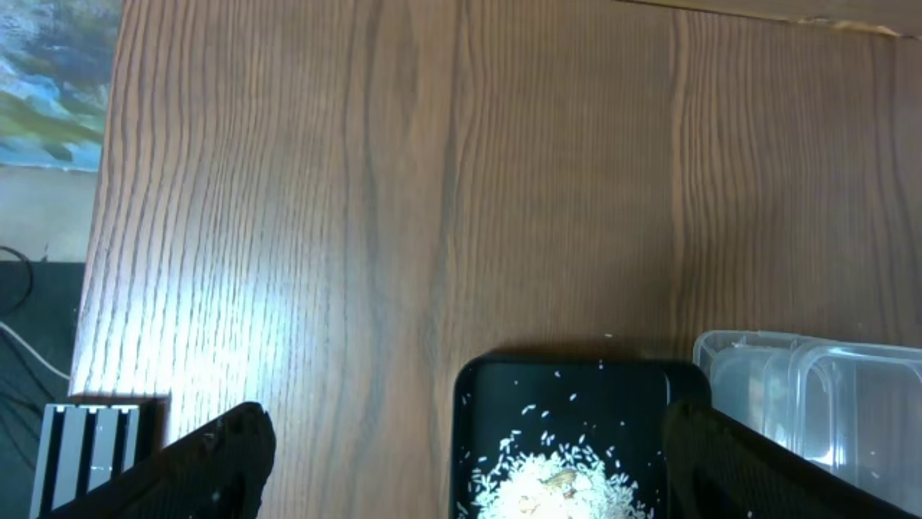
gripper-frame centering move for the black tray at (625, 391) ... 5.0 inches to the right / 7.2 inches down
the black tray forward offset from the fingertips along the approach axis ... 8.5 inches
